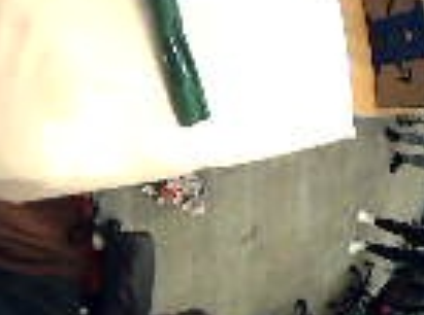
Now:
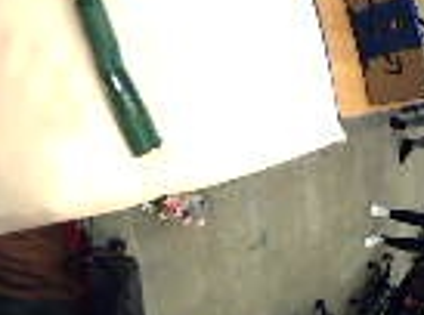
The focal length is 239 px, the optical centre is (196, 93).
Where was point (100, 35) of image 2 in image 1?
[166, 4]
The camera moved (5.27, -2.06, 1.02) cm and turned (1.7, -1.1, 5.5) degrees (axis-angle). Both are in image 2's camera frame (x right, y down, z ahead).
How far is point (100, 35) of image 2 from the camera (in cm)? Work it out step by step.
In image 1: (166, 4)
Lens distortion: too large to triangulate
Estimated depth: about 20.8 cm
